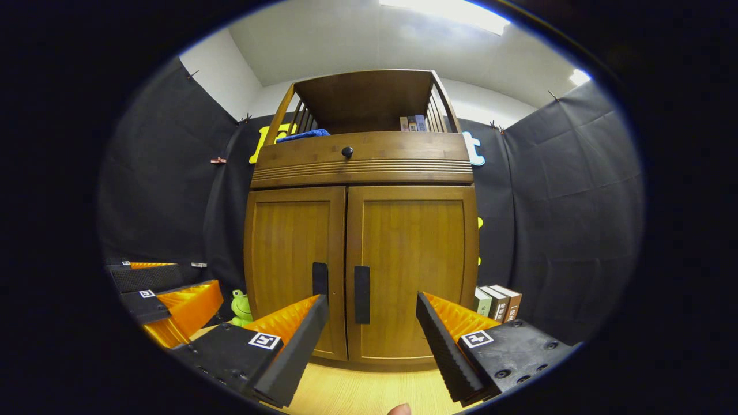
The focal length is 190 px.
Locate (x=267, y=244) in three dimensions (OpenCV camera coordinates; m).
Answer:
(-0.240, 0.087, 0.378)

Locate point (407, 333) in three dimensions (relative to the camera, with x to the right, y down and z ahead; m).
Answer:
(0.081, 0.301, 0.315)

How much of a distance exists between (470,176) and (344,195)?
0.281m

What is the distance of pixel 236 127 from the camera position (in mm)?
904

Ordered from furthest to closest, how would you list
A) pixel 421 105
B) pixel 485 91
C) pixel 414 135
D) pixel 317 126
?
1. pixel 485 91
2. pixel 317 126
3. pixel 421 105
4. pixel 414 135

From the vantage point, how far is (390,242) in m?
0.356

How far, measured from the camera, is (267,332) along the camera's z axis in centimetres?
7.3

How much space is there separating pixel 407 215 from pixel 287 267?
11.41 inches

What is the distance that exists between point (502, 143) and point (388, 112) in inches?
36.45

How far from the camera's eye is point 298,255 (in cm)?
36.7

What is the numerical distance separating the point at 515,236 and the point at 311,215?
1153 mm

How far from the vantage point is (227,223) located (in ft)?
2.663

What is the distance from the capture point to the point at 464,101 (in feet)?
4.590

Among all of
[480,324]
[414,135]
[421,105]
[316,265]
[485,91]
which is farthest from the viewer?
[485,91]

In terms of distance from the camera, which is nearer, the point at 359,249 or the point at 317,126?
the point at 359,249

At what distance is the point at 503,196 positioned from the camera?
940 mm

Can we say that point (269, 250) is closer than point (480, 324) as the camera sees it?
No

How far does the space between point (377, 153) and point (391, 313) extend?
0.395 metres

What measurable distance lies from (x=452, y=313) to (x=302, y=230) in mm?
345

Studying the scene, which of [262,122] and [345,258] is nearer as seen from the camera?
[345,258]

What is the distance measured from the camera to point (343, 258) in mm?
358

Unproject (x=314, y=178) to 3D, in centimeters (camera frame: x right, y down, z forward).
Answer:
(-12.4, -8.3, 39.2)

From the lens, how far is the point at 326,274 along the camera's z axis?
320 mm
